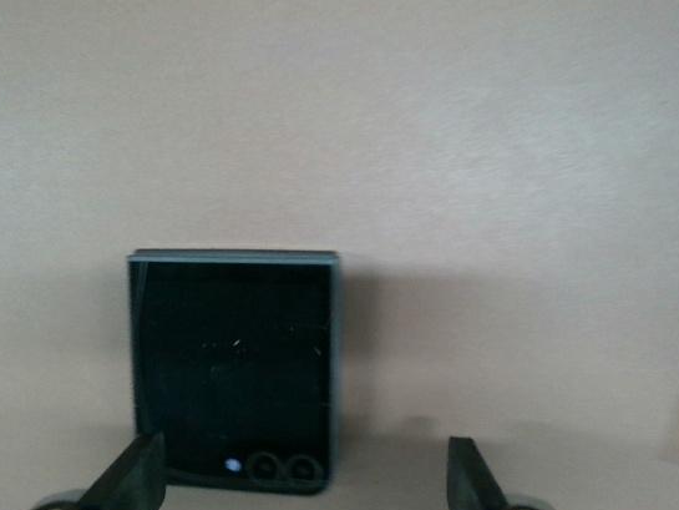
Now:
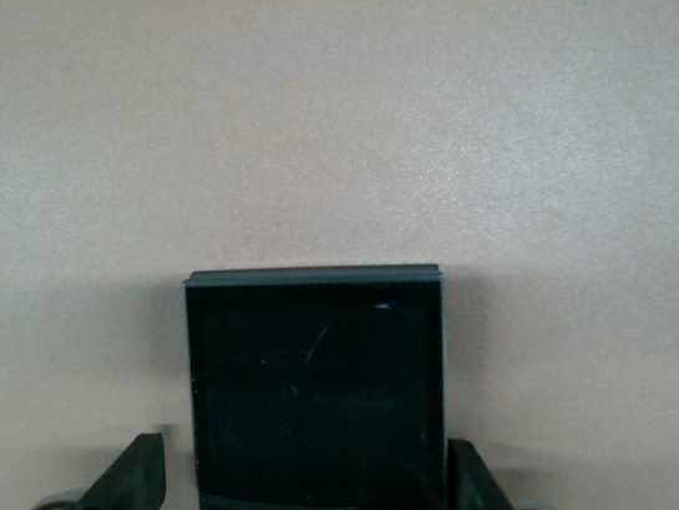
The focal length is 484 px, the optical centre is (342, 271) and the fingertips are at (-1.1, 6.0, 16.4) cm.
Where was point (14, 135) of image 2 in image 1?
out of view
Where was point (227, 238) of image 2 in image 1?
[169, 221]
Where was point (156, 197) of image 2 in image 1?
[112, 182]
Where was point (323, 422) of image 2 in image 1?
[234, 377]
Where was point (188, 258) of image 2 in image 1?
[135, 236]
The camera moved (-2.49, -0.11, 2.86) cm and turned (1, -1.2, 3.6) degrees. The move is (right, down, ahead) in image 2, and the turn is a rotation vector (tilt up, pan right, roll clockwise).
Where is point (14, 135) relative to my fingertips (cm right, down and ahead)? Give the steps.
Match in image 1: out of view, so can't triangulate
Depth: about 15.9 cm
Right of the camera = (x - centre x) * depth / focal length = (14 - 342) * 15.9 / 484 = -10.8 cm
Down from the camera = (y - centre y) * depth / focal length = (135 - 271) * 15.9 / 484 = -4.5 cm
From the fingertips = (right, down, depth) - fingertips = (-10.8, -4.5, 15.9) - (-1.1, 6.0, 16.4) = (-9.7, -10.5, -0.5) cm
Between the fingers? no
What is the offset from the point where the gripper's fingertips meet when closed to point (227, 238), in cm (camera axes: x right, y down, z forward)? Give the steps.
Match in image 1: (169, 221)
Lens distortion: small
With the camera's turn undone = (169, 221) rotated by (-1, 1.2, -3.6) degrees = (178, 240)
Parallax in x = 178 - 227 = -49 px
Pixels from centre = 178 - 342 = -164 px
Depth = (focal length * move right - pixels from centre * move ahead) / parallax = (484 * (-2.49) - (-164) * 2.86) / (-49) = (-1205.16 - (-469.04)) / (-49) = -736.12 / (-49) = 15.0 cm
Right of the camera = (x - centre x) * depth / focal length = (227 - 342) * 15.0 / 484 = -3.6 cm
Down from the camera = (y - centre y) * depth / focal length = (238 - 271) * 15.0 / 484 = -1.0 cm
From the fingertips = (right, down, depth) - fingertips = (-3.6, -1.0, 15.0) - (-1.1, 6.0, 16.4) = (-2.5, -7.0, -1.4) cm
Between the fingers? no
